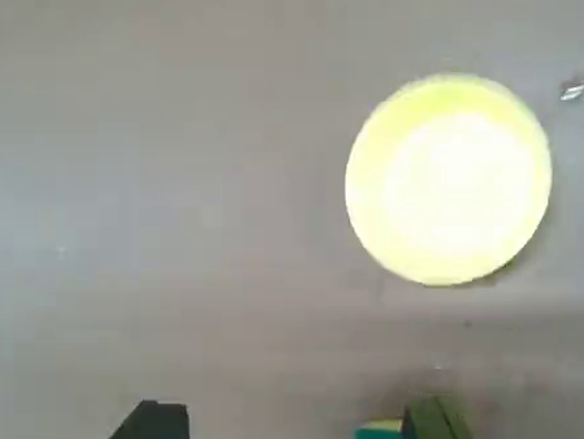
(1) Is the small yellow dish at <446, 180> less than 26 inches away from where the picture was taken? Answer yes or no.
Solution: yes
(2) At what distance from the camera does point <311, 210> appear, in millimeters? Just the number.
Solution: 379
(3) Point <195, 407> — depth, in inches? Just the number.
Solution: 16.8
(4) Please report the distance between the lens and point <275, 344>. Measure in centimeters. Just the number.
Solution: 39.2
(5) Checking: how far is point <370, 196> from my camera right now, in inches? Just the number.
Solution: 13.2
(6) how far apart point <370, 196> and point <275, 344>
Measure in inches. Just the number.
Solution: 5.6
